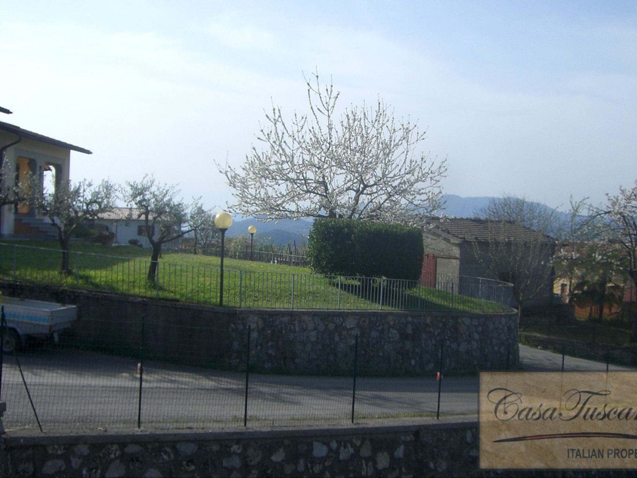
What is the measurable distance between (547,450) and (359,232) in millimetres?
9274

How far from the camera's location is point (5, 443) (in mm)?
7642

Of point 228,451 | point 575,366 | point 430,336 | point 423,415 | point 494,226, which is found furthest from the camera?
point 494,226

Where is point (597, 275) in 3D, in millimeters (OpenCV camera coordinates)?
(13939, 1823, 30225)

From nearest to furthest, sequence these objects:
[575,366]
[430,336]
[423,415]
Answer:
[423,415]
[430,336]
[575,366]

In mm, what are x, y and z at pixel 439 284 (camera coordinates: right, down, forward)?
(3800, 1427, 19076)

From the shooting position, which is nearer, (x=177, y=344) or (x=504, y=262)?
(x=177, y=344)

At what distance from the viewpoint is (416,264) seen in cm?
1958

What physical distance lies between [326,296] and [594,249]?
1882 centimetres

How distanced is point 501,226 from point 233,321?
72.8ft

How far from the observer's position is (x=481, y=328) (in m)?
18.2

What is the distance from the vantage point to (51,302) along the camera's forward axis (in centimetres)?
1561

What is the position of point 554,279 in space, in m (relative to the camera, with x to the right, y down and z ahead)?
(13.21, 2.25, 33.92)

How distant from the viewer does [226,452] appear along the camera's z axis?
29.0 ft

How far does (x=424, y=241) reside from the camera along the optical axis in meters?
32.0

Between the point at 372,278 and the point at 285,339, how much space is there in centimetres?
355

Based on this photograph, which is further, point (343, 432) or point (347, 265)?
point (347, 265)

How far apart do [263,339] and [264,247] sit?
17316mm

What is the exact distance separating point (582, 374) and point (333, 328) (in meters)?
6.60

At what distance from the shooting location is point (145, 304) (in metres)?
15.2

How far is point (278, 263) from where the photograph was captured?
26854 mm

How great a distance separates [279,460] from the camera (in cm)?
917

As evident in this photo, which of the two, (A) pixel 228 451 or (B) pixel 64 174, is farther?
(B) pixel 64 174
